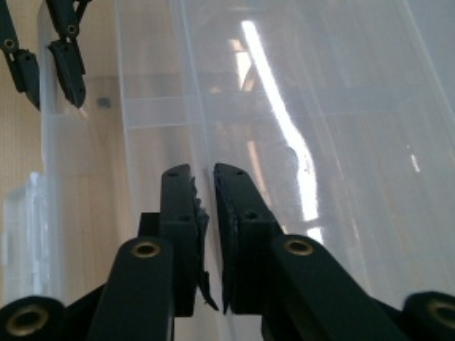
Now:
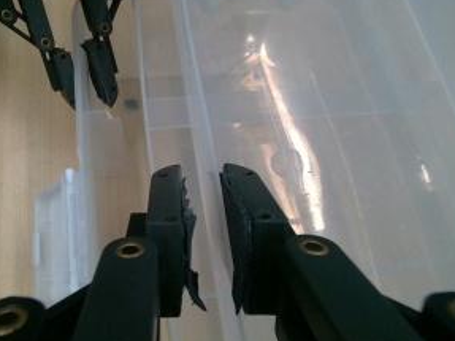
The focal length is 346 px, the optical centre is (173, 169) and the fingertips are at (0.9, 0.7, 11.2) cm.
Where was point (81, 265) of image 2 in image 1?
[44, 267]
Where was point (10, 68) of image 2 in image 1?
out of view
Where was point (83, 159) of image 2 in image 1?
[47, 161]
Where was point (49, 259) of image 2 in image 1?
[17, 259]
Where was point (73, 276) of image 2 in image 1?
[36, 278]
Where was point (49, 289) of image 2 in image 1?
[18, 289]
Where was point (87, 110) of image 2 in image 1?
[52, 112]
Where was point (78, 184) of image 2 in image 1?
[42, 187]
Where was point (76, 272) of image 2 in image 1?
[39, 273]
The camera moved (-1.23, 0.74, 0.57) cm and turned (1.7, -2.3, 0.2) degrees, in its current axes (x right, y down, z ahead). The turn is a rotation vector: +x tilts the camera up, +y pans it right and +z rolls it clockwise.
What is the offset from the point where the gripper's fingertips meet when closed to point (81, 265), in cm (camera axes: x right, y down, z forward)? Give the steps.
In image 1: (44, 267)
Lens distortion: small
Without the rotation = (44, 267) rotated by (-1.7, 2.3, -0.2) degrees = (59, 277)
Parallax in x = 59 − 81 = -22 px
Pixels from centre = 59 − 173 = -114 px
Depth = (focal length × move right − pixels from centre × move ahead) / parallax = (346 × (-1.23) − (-114) × 0.57) / (-22) = (-425.58 − (-64.98)) / (-22) = -360.6 / (-22) = 16.4 cm
Right of the camera = (x − centre x) × depth / focal length = (81 − 173) × 16.4 / 346 = -4.4 cm
Down from the camera = (y − centre y) × depth / focal length = (265 − 169) × 16.4 / 346 = 4.6 cm
From the fingertips = (right, down, depth) − fingertips = (-4.4, 4.6, 16.4) − (0.9, 0.7, 11.2) = (-5.3, 3.9, 5.2) cm
If I closed now, would that point be between the fingertips? no
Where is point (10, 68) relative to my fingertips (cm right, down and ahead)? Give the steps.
In image 1: out of view, so can't triangulate
Depth by eye ≈ 30.6 cm
Right of the camera ≈ -14.6 cm
Down from the camera ≈ -9.0 cm
From the fingertips = (right, down, depth) − fingertips = (-14.6, -9.0, 30.6) − (0.9, 0.7, 11.2) = (-15.5, -9.7, 19.4) cm
If I closed now, would that point be between the fingertips? no
